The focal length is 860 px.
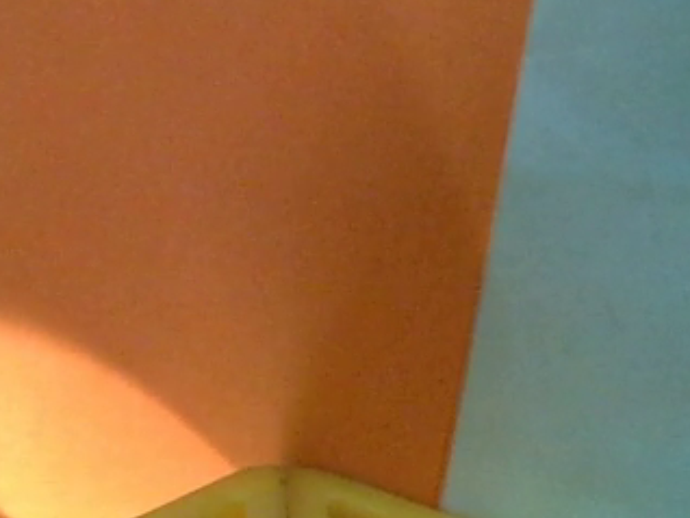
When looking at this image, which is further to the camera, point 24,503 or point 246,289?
point 24,503

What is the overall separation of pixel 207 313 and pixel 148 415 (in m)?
0.017

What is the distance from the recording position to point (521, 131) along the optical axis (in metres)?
0.062

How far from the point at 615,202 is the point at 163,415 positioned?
5.6 cm

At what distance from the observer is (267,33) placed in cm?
6.9

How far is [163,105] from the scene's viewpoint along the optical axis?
0.251 feet

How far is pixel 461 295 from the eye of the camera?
7.0cm

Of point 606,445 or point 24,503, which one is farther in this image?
point 24,503

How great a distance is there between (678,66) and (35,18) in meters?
0.056

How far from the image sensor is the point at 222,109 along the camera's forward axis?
0.074 m

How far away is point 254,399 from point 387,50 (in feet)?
0.132

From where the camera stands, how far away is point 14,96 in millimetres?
80

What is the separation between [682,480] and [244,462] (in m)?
0.046

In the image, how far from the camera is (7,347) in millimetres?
93

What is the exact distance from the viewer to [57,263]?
0.088 m

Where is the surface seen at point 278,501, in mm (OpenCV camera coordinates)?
(-6, 23, 82)

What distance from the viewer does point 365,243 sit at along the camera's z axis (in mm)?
73

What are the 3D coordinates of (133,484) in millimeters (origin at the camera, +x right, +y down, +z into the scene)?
(-25, 26, 99)

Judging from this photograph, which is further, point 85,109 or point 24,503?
point 24,503

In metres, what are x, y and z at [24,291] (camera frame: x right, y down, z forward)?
(-0.034, 0.003, 0.090)
